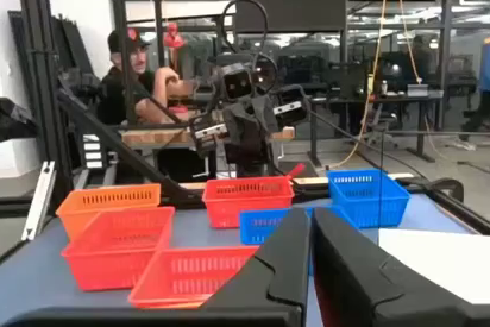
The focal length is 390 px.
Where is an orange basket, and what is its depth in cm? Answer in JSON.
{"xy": [88, 201], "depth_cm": 67.5}
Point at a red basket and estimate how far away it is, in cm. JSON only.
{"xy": [231, 202], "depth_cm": 63.3}
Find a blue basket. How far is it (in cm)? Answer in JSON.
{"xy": [358, 187], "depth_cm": 75.5}
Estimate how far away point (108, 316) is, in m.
0.035
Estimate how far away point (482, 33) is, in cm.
451.3
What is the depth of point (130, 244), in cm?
58.9
